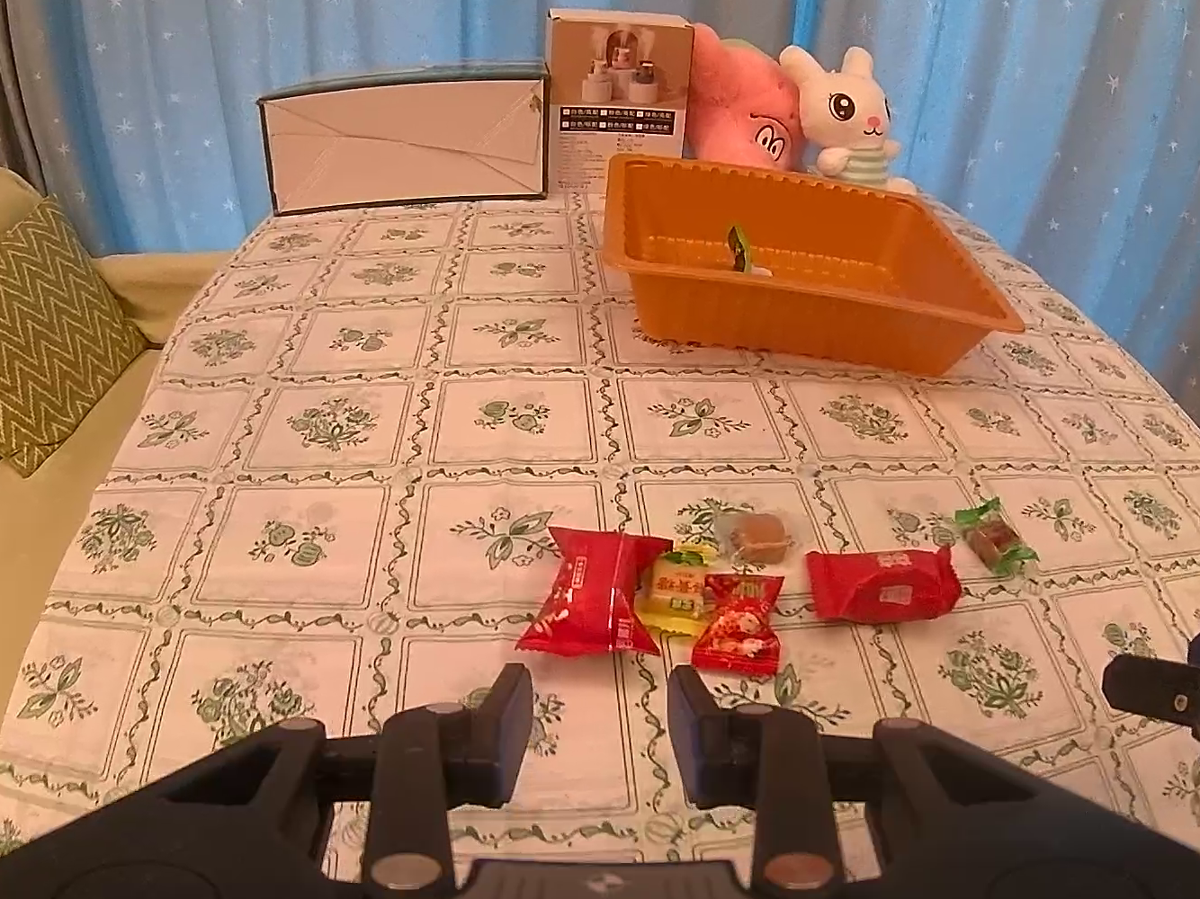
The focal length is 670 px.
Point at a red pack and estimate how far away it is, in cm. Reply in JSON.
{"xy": [594, 600], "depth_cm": 24.2}
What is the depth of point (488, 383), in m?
0.38
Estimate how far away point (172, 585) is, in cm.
26.2
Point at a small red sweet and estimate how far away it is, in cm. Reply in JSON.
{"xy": [739, 635], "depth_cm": 25.1}
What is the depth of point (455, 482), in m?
0.32
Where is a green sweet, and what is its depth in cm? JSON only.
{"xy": [992, 542], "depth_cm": 29.3}
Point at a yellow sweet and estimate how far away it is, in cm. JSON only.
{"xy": [678, 588], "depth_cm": 26.7}
